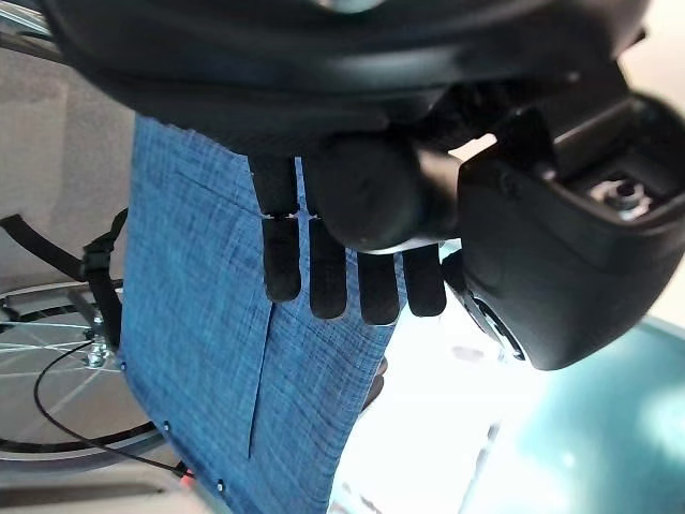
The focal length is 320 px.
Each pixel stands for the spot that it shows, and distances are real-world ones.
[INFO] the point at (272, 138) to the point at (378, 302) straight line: 9.1 centimeters
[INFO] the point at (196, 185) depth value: 33.8 centimeters
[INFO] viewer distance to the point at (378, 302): 14.5 centimeters
